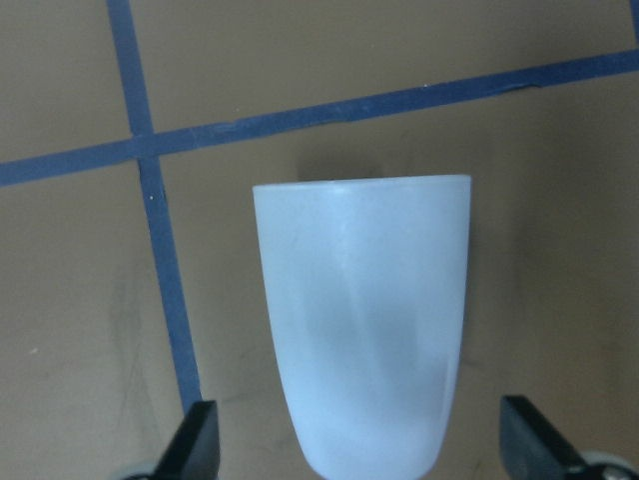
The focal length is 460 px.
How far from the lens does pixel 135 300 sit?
0.689 feet

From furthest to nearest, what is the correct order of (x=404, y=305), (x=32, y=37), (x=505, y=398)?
(x=32, y=37) > (x=404, y=305) > (x=505, y=398)

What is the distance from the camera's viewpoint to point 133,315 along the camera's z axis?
210 mm

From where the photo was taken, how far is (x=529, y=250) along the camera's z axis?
8.47 inches

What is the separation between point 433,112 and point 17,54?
0.189 meters

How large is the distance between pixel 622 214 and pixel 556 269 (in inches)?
1.60

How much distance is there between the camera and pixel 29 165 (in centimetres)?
20.7

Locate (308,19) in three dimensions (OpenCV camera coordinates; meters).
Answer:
(-0.006, -0.101, 0.210)

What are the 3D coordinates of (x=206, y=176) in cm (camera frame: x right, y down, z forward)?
(-5.2, -2.9, 21.0)

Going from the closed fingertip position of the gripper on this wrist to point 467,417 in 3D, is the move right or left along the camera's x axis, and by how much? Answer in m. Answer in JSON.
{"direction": "right", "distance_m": 0.056}

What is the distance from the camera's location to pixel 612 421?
0.218m

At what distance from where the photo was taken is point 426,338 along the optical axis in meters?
0.183

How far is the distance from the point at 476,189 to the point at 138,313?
165mm

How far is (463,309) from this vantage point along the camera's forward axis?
21.0 cm

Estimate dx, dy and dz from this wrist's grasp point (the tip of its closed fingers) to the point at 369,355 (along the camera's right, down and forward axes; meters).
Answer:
(0.007, -0.014, 0.017)

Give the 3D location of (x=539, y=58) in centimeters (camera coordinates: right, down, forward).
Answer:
(10.1, -8.5, 21.4)

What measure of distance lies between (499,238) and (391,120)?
0.074 meters

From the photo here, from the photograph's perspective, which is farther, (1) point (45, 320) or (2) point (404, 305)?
(1) point (45, 320)

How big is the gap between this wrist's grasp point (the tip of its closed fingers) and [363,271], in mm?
48

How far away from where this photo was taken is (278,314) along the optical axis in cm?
19.4

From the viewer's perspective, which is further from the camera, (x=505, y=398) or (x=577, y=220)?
(x=577, y=220)

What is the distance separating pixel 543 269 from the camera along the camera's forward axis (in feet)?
0.707

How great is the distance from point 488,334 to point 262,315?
105 mm

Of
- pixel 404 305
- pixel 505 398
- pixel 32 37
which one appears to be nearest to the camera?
pixel 505 398

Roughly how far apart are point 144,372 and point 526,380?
0.579 ft

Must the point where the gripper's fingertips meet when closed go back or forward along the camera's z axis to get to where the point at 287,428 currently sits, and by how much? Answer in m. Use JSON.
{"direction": "forward", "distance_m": 0.053}

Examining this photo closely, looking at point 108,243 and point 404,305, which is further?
point 108,243
